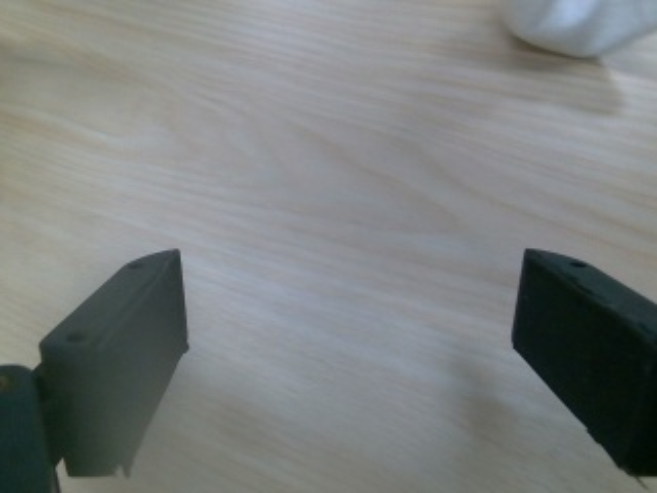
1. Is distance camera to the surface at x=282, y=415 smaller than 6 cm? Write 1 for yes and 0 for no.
0
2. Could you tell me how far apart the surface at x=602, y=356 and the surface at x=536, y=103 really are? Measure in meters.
Straight line: 0.123 m.
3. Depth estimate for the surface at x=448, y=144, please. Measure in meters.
I'd say 0.162 m.
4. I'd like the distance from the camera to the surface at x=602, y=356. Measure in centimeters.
Roughly 7.5 cm from the viewpoint.
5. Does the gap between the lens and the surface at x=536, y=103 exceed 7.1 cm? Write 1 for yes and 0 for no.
1
